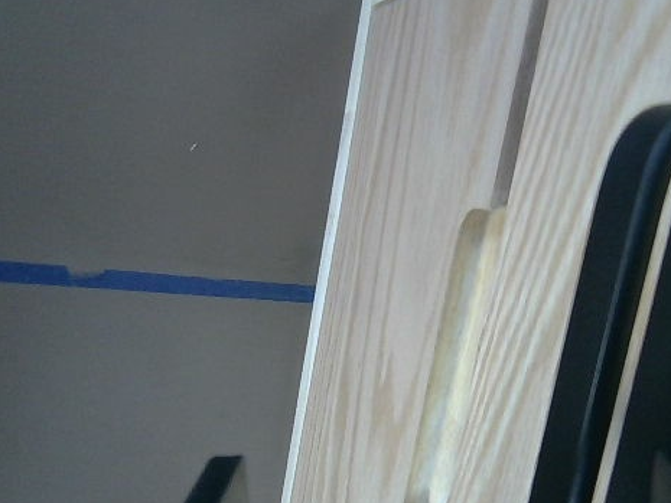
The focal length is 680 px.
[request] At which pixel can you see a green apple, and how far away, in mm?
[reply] I can't tell, because I don't see any green apple.
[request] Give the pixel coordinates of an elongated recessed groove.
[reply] (449,379)
